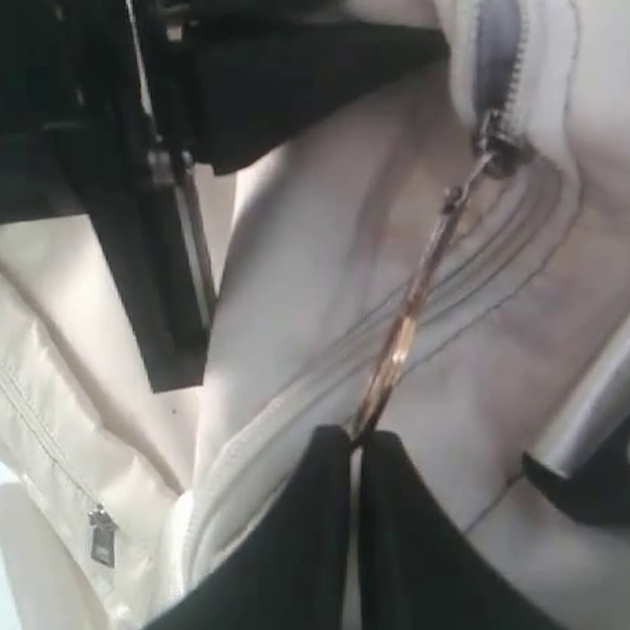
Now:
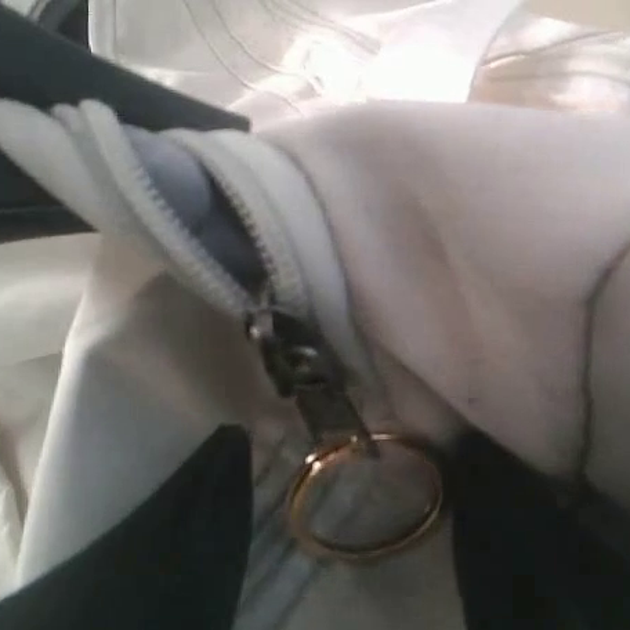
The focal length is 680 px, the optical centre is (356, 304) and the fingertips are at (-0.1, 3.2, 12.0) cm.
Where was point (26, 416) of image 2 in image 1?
[40, 259]
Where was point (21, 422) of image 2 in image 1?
[36, 264]
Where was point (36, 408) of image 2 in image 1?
[48, 250]
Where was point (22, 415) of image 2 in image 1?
[36, 258]
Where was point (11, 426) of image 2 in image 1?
[28, 270]
